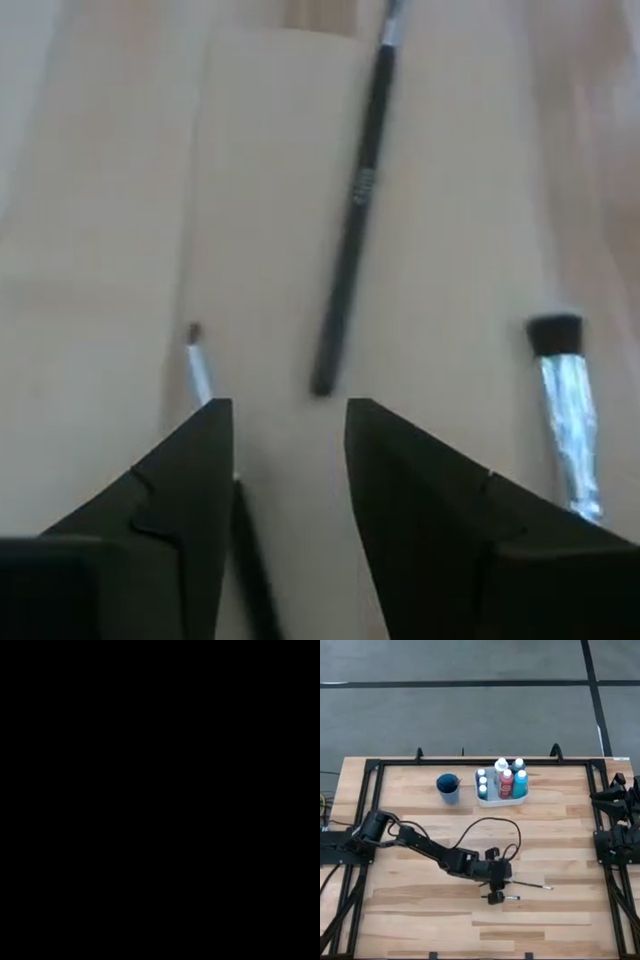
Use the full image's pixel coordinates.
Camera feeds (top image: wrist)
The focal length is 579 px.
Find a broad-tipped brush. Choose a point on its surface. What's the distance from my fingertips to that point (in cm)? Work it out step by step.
Where the fingertips would meet: pixel (300, 426), depth ≈ 11.0 cm
Broad-tipped brush: pixel (562, 400), depth ≈ 12.8 cm
Forward = object depth − fingertip depth = 12.8 − 11.0 = 1.8 cm
Right of the fingertips ≈ 6.1 cm
Down from the fingertips ≈ -0.2 cm
Distance = √(forward² + right² + down²) = √(1.8² + 6.1² + (-0.2)²) = 6.4 cm
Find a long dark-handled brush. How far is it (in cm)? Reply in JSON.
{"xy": [355, 198], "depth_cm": 14.7}
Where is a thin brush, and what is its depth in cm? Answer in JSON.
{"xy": [204, 381], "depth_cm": 12.5}
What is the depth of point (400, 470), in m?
0.079
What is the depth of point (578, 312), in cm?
14.0
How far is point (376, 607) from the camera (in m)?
0.110
